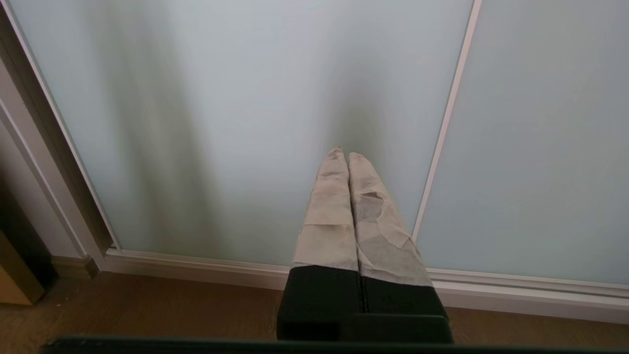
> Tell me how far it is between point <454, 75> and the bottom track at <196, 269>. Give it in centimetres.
83.7
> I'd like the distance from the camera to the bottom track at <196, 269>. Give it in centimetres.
93.4
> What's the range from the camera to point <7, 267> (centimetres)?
81.3
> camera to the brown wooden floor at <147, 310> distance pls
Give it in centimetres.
89.0
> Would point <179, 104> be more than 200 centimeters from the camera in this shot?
no
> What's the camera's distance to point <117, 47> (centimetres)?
58.7
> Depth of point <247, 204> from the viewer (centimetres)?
78.6
